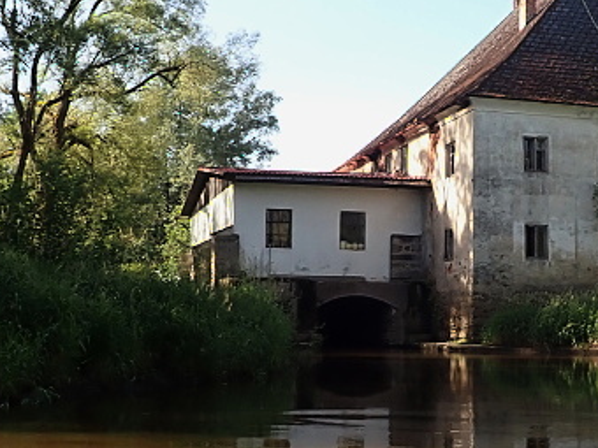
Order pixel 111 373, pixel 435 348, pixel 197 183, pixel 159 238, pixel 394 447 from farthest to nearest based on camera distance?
1. pixel 159 238
2. pixel 197 183
3. pixel 435 348
4. pixel 111 373
5. pixel 394 447

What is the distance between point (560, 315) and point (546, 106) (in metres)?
7.81

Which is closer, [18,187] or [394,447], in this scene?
[394,447]

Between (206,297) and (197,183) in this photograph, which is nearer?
(206,297)

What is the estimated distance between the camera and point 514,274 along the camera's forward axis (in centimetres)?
3235

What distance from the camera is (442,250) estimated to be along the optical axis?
34019mm

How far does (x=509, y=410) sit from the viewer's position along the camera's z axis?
12836mm

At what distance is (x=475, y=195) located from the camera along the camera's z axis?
3223cm

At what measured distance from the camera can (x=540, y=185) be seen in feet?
108

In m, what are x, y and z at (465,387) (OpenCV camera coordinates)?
(2.50, 2.44, 16.88)

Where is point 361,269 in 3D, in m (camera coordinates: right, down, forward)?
(1.96, 1.42, 35.12)

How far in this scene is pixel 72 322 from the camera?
45.0 ft

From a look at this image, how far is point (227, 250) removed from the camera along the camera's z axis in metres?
32.0

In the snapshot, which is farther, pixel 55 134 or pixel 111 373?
pixel 55 134

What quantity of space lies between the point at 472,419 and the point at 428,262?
77.5ft

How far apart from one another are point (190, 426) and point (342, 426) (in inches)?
58.9

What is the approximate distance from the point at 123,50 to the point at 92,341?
1766 centimetres

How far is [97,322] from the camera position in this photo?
14373 mm

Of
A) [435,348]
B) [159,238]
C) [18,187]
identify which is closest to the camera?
[18,187]

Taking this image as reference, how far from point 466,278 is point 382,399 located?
1764 cm

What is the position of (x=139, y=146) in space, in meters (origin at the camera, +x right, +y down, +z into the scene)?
(-5.29, -2.60, 37.71)

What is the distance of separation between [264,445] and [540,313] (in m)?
19.5

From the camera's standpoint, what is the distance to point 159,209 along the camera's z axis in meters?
44.9
